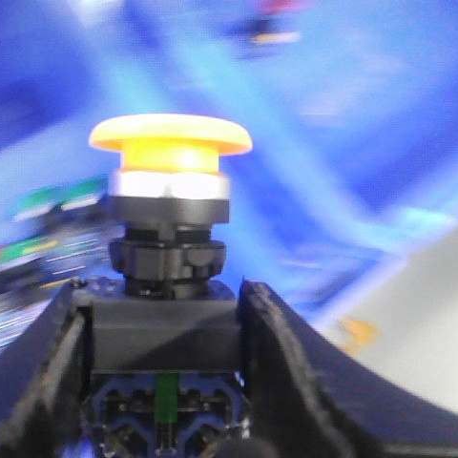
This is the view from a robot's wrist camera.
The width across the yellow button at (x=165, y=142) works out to 1.3 cm.
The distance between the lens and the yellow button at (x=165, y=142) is 10.3 cm.
